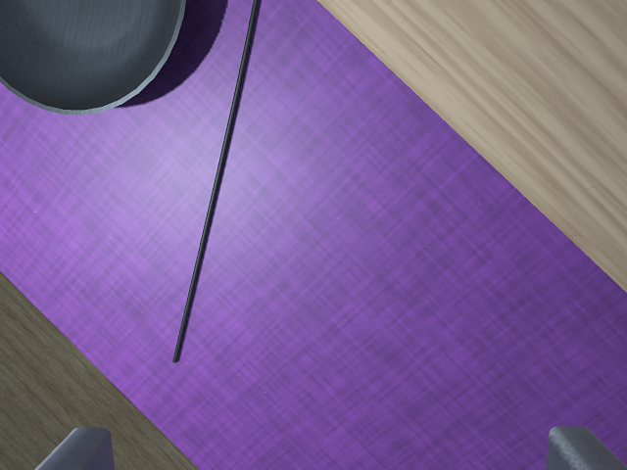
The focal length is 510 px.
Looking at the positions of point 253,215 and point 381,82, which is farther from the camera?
point 253,215

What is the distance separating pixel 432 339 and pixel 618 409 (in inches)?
4.96

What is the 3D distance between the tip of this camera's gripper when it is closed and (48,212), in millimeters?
341

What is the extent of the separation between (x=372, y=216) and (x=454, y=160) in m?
0.062

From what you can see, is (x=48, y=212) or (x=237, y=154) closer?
(x=237, y=154)

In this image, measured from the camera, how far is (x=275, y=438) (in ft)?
1.264

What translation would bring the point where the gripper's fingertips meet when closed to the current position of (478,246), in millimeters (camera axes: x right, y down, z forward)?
(102, -43, 208)

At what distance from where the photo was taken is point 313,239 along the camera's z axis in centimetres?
34.6

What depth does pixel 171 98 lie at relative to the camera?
345 mm

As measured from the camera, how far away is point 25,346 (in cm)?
138.9

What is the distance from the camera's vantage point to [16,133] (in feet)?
1.227

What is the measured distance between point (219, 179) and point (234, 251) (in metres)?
0.051

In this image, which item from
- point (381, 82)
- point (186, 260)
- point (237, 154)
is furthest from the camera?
point (186, 260)

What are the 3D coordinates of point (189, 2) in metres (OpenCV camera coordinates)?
(-0.080, -0.151, 0.329)

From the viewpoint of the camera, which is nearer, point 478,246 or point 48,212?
point 478,246

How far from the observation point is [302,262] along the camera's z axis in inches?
13.84

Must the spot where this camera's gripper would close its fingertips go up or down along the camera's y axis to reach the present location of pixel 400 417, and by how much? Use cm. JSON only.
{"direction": "down", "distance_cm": 8.0}

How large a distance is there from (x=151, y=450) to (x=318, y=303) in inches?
48.83

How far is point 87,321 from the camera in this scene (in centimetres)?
39.6

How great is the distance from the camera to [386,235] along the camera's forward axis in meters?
0.336

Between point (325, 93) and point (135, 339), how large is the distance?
234mm

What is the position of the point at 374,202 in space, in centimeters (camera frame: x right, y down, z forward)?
(4.0, -2.2, 33.3)

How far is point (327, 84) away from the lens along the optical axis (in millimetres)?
323

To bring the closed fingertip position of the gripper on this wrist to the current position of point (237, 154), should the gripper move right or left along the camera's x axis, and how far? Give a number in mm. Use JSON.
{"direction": "left", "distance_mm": 55}

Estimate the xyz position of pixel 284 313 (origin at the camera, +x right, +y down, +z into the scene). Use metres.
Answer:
(-0.021, 0.056, 0.362)

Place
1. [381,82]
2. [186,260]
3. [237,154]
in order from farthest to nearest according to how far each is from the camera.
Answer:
[186,260] > [237,154] > [381,82]
